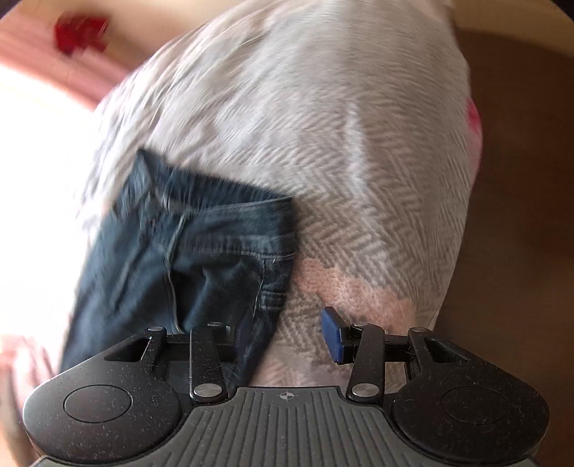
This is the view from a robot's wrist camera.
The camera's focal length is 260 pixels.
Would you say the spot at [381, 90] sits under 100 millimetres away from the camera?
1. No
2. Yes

1.

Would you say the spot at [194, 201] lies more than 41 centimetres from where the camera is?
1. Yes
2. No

2.

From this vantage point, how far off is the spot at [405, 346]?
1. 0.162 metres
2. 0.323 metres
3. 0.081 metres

3.

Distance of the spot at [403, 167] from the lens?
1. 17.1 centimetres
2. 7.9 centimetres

1.

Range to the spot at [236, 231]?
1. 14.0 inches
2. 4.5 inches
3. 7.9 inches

3.

